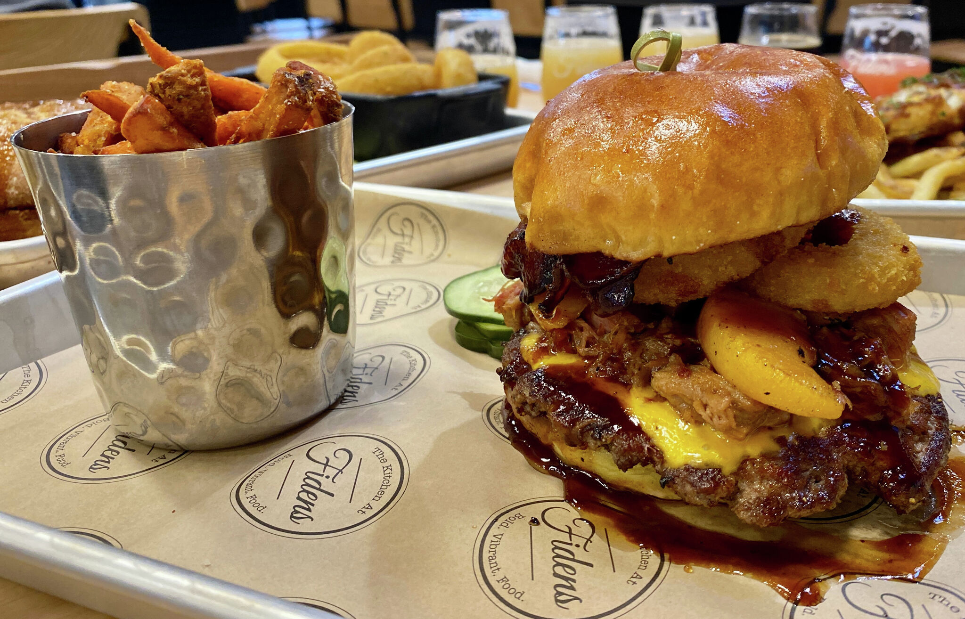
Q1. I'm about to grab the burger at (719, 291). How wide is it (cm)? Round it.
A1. Somewhere near 13 cm.

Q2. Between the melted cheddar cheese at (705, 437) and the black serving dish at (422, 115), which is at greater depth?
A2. That would be the black serving dish.

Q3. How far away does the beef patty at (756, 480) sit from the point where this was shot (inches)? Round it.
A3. About 10 in.

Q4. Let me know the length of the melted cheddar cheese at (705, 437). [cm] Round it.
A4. Roughly 11 cm.

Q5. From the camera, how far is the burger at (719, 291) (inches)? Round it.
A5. The depth is 10 in.

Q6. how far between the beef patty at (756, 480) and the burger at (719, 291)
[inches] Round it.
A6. Straight line: 2 in.

